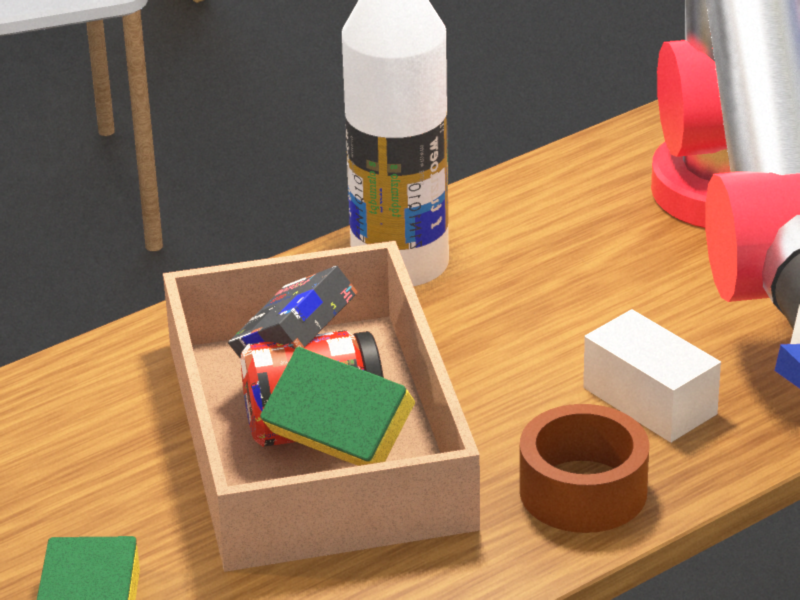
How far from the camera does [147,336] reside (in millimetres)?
2070

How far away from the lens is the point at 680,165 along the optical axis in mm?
2212

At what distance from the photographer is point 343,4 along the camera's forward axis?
14.875 ft

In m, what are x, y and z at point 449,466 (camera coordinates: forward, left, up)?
(1.808, -0.037, -0.126)

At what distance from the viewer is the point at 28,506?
188.7cm

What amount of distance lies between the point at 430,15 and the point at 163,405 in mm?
394

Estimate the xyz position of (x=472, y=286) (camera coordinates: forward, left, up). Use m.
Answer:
(2.121, -0.064, 0.012)

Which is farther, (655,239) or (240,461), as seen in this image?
(655,239)

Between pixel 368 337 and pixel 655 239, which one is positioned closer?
pixel 368 337

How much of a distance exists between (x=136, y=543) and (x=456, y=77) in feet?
8.466

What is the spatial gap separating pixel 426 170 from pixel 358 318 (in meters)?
0.141

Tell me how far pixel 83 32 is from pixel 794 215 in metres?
2.752

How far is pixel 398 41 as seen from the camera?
1.987 metres

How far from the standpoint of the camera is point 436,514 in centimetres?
183.2

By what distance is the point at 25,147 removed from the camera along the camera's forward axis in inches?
162.76

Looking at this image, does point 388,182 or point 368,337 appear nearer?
point 368,337

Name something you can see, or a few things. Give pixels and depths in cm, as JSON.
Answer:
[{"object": "box", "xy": [297, 311], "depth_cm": 190.7}, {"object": "sponge", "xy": [337, 408], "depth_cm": 183.6}]

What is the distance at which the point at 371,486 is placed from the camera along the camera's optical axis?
1802mm
